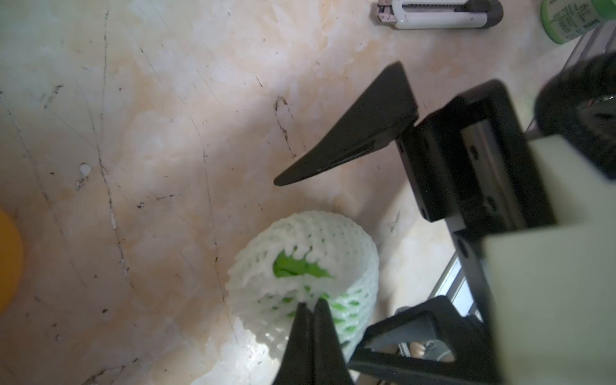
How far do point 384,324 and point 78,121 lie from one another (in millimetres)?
222

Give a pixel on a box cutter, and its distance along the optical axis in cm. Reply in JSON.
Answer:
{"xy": [437, 12], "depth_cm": 20.8}

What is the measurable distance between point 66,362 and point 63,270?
4.7cm

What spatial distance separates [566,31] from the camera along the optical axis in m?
0.27

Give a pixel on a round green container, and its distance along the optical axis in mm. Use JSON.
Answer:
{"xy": [567, 20], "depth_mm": 259}

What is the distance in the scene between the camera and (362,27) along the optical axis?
7.71 inches

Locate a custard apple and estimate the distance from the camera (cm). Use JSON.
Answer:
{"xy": [293, 266], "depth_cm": 9.6}

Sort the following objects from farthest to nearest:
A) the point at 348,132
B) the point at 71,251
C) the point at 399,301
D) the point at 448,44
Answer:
the point at 448,44, the point at 399,301, the point at 71,251, the point at 348,132

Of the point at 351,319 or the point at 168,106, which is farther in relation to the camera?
the point at 168,106

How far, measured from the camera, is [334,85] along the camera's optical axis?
183 millimetres

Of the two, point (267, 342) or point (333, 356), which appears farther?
point (267, 342)

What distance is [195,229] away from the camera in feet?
0.47

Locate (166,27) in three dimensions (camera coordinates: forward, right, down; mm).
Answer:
(149, -100, -105)

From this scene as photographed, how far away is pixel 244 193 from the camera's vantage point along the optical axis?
154 mm

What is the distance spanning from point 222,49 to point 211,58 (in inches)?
0.41

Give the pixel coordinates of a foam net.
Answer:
(299, 240)

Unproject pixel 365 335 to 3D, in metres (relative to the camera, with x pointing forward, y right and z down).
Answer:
(0.134, 0.033, 0.084)

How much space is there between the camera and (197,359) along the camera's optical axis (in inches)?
5.42

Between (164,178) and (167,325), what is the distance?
0.09 meters

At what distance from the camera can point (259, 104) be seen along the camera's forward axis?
16.3 cm

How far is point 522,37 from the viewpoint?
263mm
